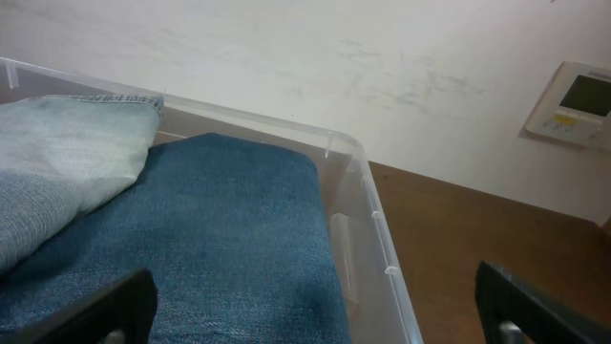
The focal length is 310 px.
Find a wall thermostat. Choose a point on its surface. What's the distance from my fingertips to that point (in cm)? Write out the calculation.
Where the fingertips would meet: pixel (302, 284), depth ≈ 9.5 cm
Wall thermostat: pixel (569, 118), depth ≈ 55.8 cm
Forward = object depth − fingertip depth = 55.8 − 9.5 = 46.3 cm
Right of the fingertips ≈ 48.6 cm
Down from the fingertips ≈ -12.9 cm
Total distance = √(forward² + right² + down²) = √(46.3² + 48.6² + (-12.9)²) = 68.4 cm
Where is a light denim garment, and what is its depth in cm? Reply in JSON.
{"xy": [77, 139], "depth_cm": 24.2}
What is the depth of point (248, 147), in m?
0.280
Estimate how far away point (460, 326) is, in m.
0.317
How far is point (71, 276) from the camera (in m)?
0.151
